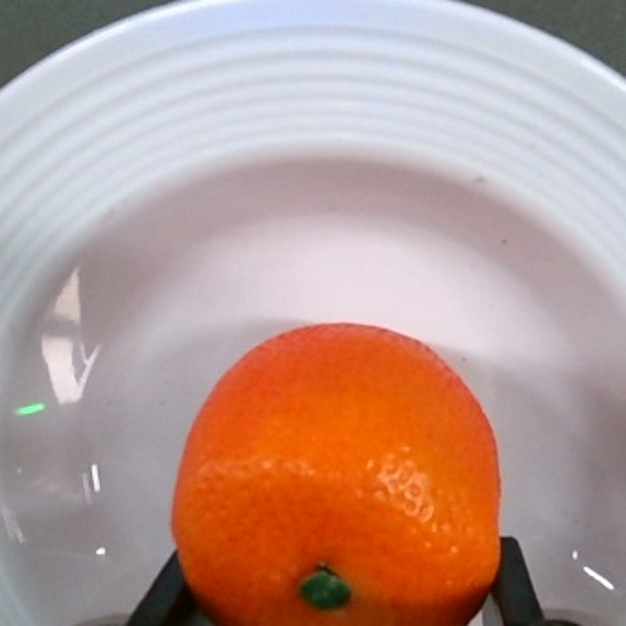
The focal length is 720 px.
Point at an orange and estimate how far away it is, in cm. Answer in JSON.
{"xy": [338, 501], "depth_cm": 12.0}
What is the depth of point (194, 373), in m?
0.176
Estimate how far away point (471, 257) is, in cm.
16.6
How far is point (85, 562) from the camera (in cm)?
18.2
